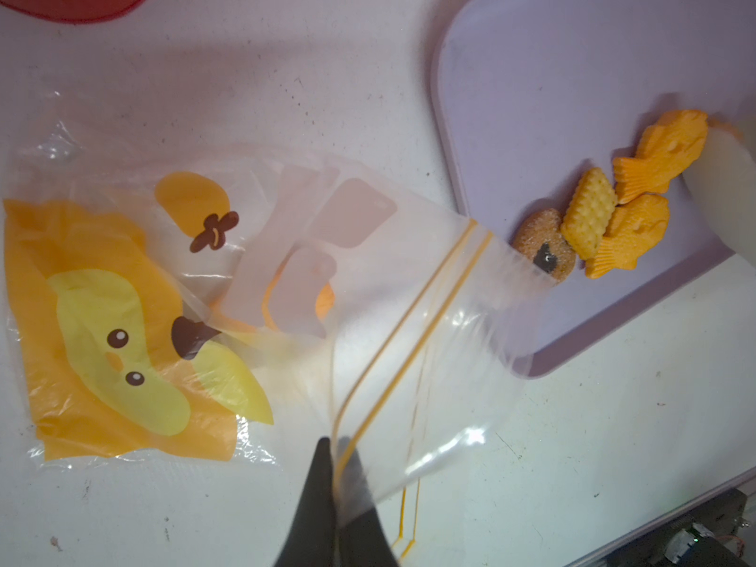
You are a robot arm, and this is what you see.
What's the spatial distance between the resealable bag at pixel column 151, row 314 and the lilac tray at pixel column 540, row 98, in millimeters? A rough figure will do. Answer in JSON.
Answer: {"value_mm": 238}
Confirm or deny: the resealable bag at pixel column 151, row 314 is wider than 81 mm. Answer in JSON.
Answer: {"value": true}
The resealable bag at pixel column 151, row 314 length, in millimeters? A rough figure will do. Answer in JSON.
Answer: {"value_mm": 311}
